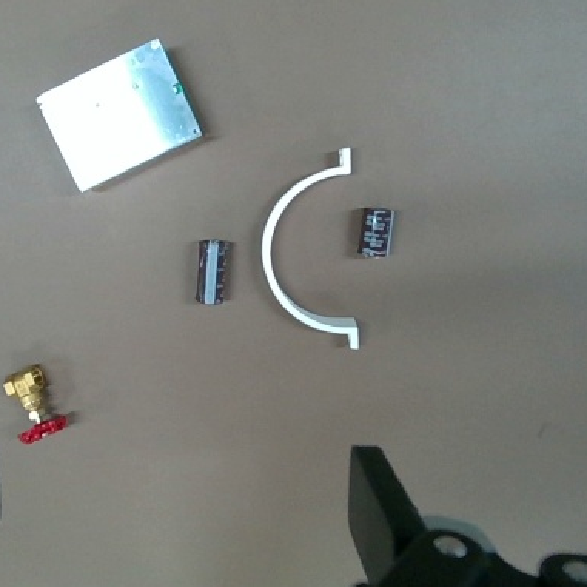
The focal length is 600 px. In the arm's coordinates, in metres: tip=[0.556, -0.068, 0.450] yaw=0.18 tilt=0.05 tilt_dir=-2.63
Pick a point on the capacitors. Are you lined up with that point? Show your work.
Capacitors: at (213, 271)
Going straight down, the gripper lands at: (220, 270)
Offset right in the image ≈ -0.007 m
Offset up in the image ≈ -0.001 m
Image right, in the arm's axes = (cos(yaw), sin(yaw)) = (cos(0.18), sin(0.18)) = (0.984, 0.179)
Image up, in the arm's axes = (-sin(yaw), cos(yaw)) = (-0.179, 0.984)
Move = offset right × image right + offset up × image up = -0.007 × (0.984, 0.179) + (-0.001) × (-0.179, 0.984) = (-0.007, -0.002) m
Target = tip + move = (0.556, -0.068) + (-0.007, -0.002) = (0.549, -0.070) m
Length of the move = √((-0.007)² + (-0.002)²) = 0.007 m
Lined up (within 0.02 m)? 0.007 < 0.02, so yes
